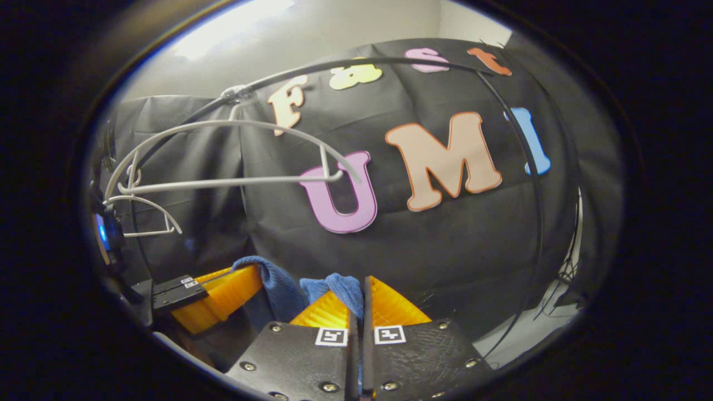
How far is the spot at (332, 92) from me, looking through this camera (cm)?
60.2 cm
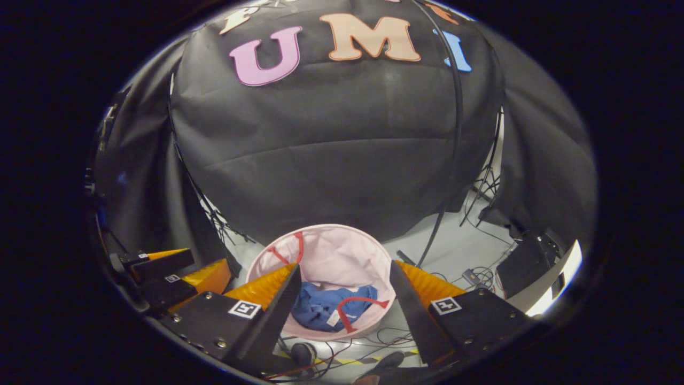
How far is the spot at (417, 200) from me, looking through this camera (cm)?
82.0 cm
